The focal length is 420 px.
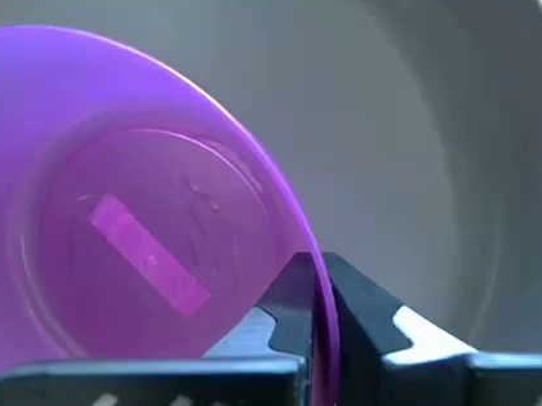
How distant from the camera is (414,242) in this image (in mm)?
147

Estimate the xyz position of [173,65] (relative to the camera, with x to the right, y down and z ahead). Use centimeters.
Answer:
(-3.2, -4.5, 13.8)

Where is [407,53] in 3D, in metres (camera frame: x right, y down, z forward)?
(0.045, -0.049, 0.137)

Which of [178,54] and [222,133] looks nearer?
[222,133]

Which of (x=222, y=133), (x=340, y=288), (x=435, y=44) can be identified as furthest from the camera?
(x=435, y=44)

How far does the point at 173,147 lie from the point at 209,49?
41 mm

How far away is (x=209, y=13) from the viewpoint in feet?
0.443

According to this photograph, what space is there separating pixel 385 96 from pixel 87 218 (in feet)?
0.333

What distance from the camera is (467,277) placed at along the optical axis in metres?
0.148

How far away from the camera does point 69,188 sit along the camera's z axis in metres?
0.121

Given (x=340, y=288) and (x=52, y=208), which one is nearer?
(x=340, y=288)

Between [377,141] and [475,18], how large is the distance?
4.9 cm

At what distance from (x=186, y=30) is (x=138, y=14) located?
1.6cm

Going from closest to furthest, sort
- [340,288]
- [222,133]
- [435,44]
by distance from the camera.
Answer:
[340,288]
[222,133]
[435,44]

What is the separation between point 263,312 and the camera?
0.072 metres

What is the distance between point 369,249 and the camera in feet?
0.484

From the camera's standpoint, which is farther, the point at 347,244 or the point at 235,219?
the point at 347,244

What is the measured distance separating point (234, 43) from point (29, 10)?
67 mm

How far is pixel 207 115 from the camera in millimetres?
109

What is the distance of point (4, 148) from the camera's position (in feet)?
0.358

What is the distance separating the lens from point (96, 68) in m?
0.100

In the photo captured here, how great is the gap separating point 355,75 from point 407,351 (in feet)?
0.332

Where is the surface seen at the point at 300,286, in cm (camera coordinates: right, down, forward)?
(0.6, 1.7, 8.3)
